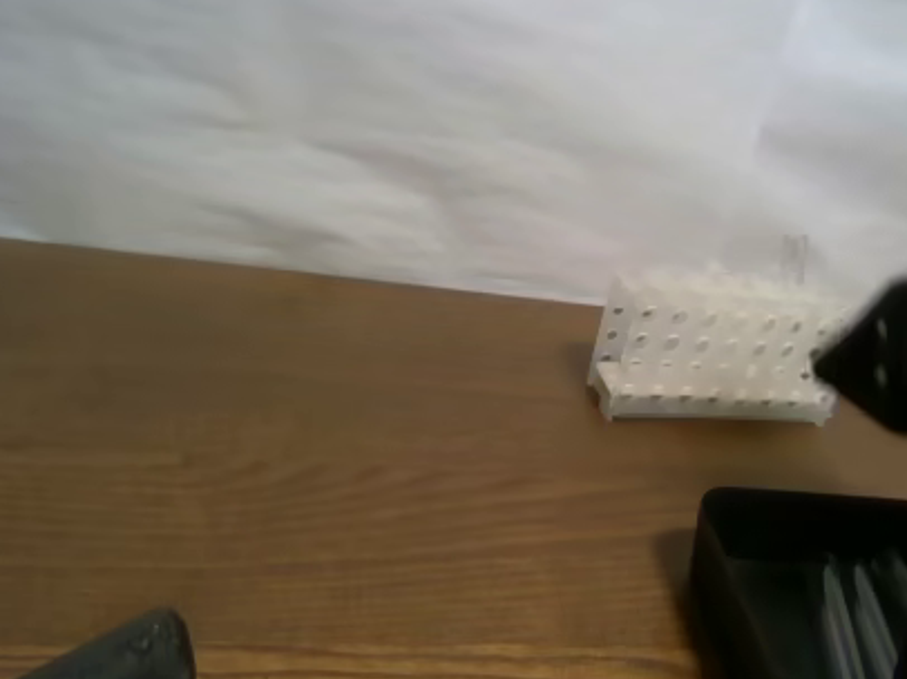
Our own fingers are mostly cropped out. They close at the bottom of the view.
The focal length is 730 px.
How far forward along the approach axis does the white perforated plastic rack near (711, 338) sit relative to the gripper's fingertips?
approx. 0.388 m
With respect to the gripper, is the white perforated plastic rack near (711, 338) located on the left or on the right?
right
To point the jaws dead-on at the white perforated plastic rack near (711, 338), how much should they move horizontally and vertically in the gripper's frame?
0.092 m right; 0.115 m down
